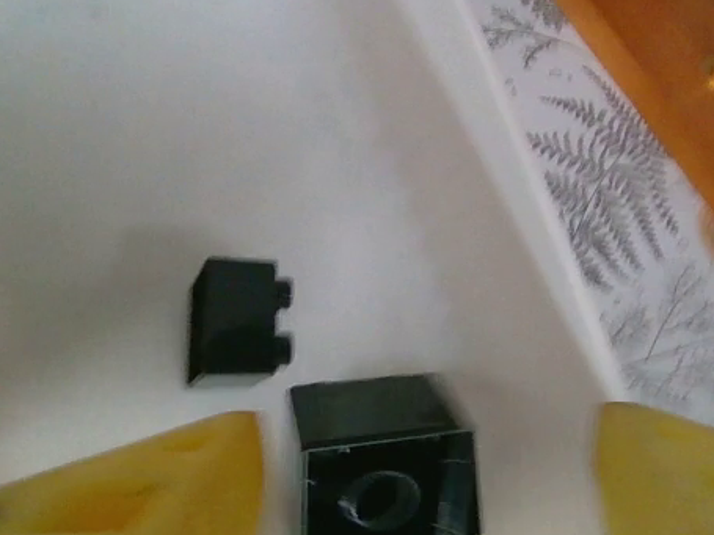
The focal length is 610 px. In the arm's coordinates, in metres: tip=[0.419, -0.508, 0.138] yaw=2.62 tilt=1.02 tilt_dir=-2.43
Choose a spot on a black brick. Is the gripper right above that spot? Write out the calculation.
Black brick: pixel (380, 473)
Where the gripper would land: (283, 476)
Gap right in the picture ≈ 0.028 m
Gap up in the picture ≈ 0.002 m
Picture right, in the arm's axes = (cos(yaw), sin(yaw)) = (cos(2.62), sin(2.62)) = (-0.867, 0.498)
Picture up, in the arm's axes = (-sin(yaw), cos(yaw)) = (-0.498, -0.867)
Move = gap right · picture right + gap up · picture up = 0.028 · (-0.867, 0.498) + 0.002 · (-0.498, -0.867) = (-0.025, 0.012) m
Target = tip + move = (0.419, -0.508) + (-0.025, 0.012) = (0.394, -0.496) m
Distance to move = √((-0.025)² + 0.012²) = 0.028 m
Lined up (within 0.02 m)? 0.028 ≥ 0.02, so no
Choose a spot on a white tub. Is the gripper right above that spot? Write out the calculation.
White tub: pixel (430, 72)
Where the gripper would land: (283, 476)
Gap right in the picture ≈ 0.035 m
Gap up in the picture ≈ 0.132 m
Picture right, in the arm's axes = (cos(yaw), sin(yaw)) = (cos(2.62), sin(2.62)) = (-0.867, 0.498)
Picture up, in the arm's axes = (-sin(yaw), cos(yaw)) = (-0.498, -0.867)
Move = gap right · picture right + gap up · picture up = 0.035 · (-0.867, 0.498) + 0.132 · (-0.498, -0.867) = (-0.096, -0.097) m
Target = tip + move = (0.419, -0.508) + (-0.096, -0.097) = (0.323, -0.605) m
Distance to move = √((-0.096)² + (-0.097)²) = 0.136 m
Lined up (within 0.02 m)? 0.136 ≥ 0.02, so no
